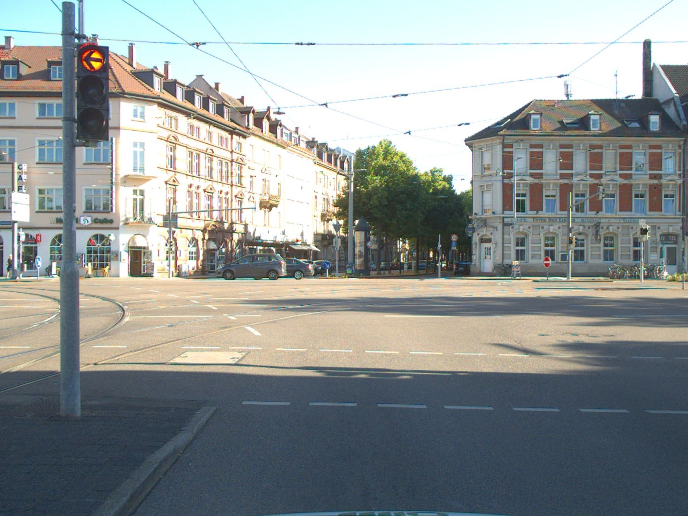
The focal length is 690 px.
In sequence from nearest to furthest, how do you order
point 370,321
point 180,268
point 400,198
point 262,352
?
point 262,352
point 370,321
point 180,268
point 400,198

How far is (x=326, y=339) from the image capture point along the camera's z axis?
39.6ft

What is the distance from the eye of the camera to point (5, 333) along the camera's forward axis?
12.8 m

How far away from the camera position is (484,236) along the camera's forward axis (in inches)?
2326

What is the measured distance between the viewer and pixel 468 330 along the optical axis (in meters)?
13.9

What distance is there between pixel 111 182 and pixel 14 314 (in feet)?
140

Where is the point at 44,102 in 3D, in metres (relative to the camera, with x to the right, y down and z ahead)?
(-24.67, -12.18, 57.49)

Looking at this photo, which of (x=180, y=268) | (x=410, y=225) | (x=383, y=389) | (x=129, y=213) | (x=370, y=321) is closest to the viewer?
(x=383, y=389)

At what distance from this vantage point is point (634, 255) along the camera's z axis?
57.9 metres

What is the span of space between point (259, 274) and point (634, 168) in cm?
3382

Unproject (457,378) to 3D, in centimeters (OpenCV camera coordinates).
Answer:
(141, 142, 859)

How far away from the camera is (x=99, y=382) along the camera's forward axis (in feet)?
25.5

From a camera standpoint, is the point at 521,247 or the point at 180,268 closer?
the point at 521,247

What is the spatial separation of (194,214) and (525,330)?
5514 centimetres

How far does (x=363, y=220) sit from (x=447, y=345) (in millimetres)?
54287

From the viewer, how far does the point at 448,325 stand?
14706 millimetres

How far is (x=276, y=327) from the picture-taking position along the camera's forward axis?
13645 mm

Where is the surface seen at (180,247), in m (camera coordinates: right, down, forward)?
(-14.75, -0.96, 63.09)

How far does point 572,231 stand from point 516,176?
6.46 metres

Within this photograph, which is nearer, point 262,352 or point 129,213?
point 262,352

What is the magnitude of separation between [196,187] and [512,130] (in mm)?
29665

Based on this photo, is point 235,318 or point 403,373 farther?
point 235,318

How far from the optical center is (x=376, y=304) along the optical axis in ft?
65.1
